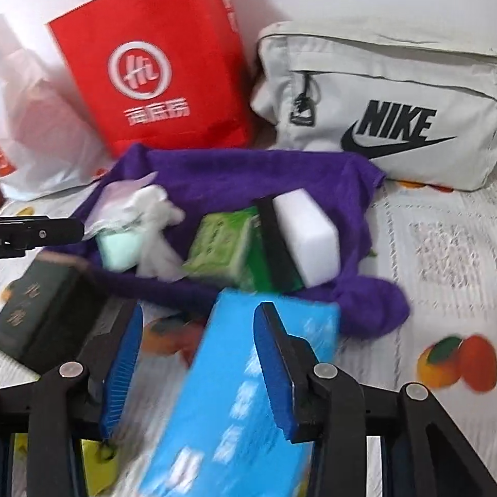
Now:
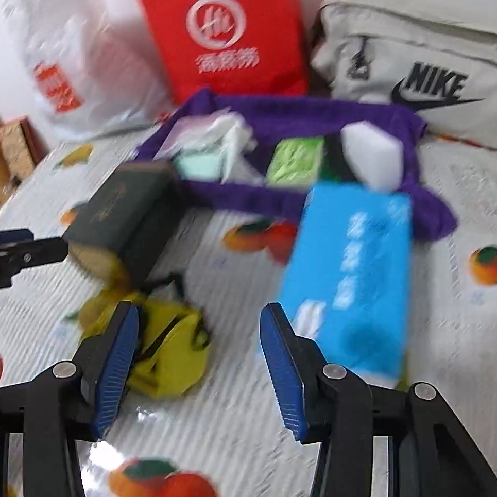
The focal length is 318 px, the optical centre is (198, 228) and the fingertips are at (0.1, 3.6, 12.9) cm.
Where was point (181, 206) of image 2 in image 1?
[100, 295]
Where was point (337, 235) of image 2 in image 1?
[233, 369]
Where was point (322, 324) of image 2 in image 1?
[197, 475]
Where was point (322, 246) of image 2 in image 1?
[216, 380]
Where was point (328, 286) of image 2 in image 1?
[214, 431]
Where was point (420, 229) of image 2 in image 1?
[357, 331]
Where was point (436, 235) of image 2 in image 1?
[378, 332]
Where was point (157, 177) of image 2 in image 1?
[68, 271]
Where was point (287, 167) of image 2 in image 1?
[205, 255]
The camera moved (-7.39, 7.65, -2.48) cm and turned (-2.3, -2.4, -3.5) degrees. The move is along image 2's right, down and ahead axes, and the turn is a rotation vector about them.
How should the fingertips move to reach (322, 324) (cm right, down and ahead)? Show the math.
Match in image 1: (197, 475)
Lens distortion: too large to triangulate
Estimated depth ≈ 17.0 cm
Right of the camera ≈ 7.3 cm
Down from the camera ≈ 5.6 cm
From the fingertips = (right, down, depth) - fingertips = (7.3, 5.6, 17.0) - (0.1, 3.6, 12.9) = (7.2, 2.0, 4.1) cm
Between the fingers? no
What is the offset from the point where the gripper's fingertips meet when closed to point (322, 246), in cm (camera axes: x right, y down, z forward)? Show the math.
Match in image 1: (216, 380)
Lens distortion: too large to triangulate
Estimated depth ≈ 20.9 cm
Right of the camera ≈ 8.6 cm
Down from the camera ≈ 1.2 cm
From the fingertips = (right, down, depth) - fingertips = (8.6, 1.2, 20.9) - (0.1, 3.6, 12.9) = (8.5, -2.4, 8.0) cm
Between the fingers? no
